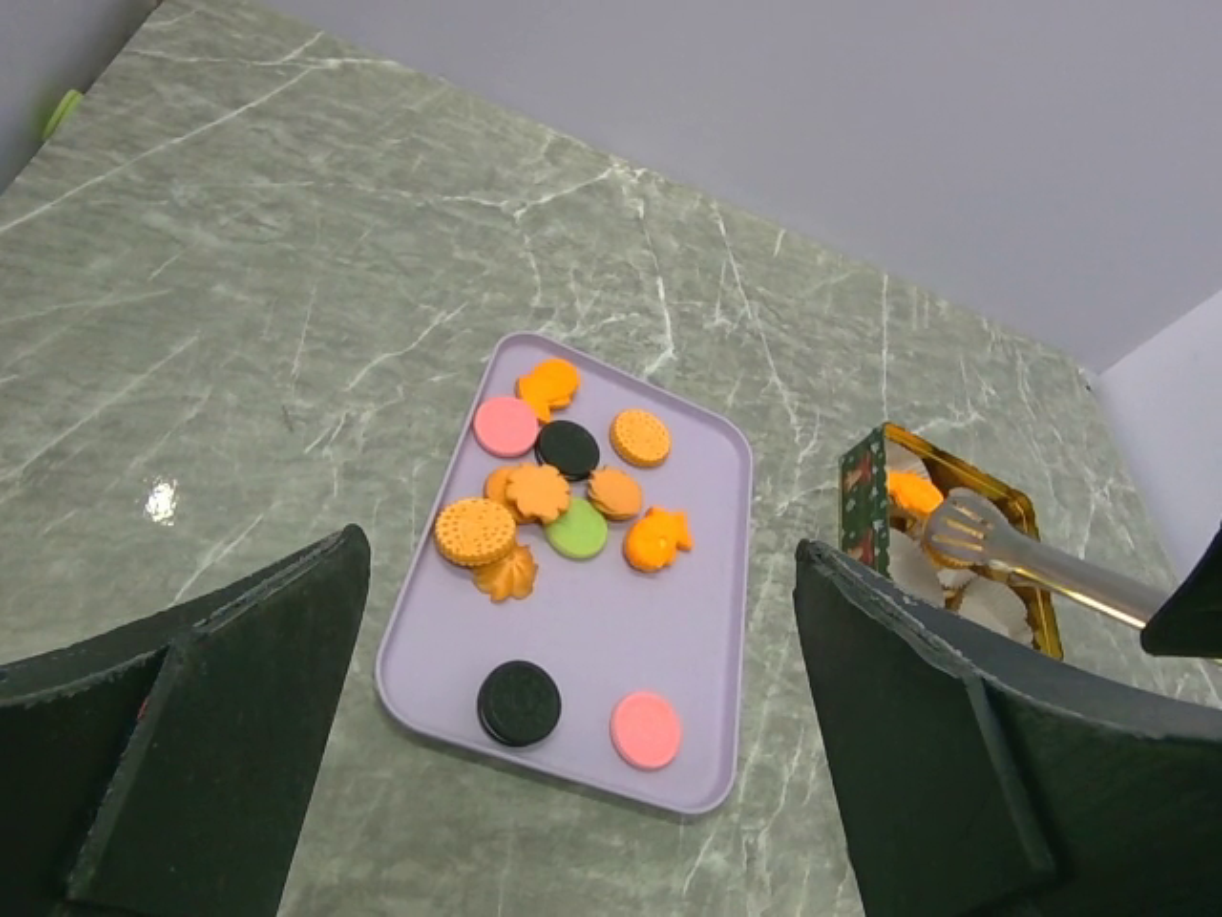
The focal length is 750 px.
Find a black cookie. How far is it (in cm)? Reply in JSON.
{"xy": [520, 696], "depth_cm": 41.0}
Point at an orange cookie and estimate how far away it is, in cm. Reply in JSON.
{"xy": [472, 530], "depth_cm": 44.6}
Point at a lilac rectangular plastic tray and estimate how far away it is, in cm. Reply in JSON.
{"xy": [617, 631], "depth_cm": 47.3}
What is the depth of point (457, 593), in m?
0.440
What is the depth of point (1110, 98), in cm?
72.3
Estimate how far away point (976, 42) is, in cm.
68.4
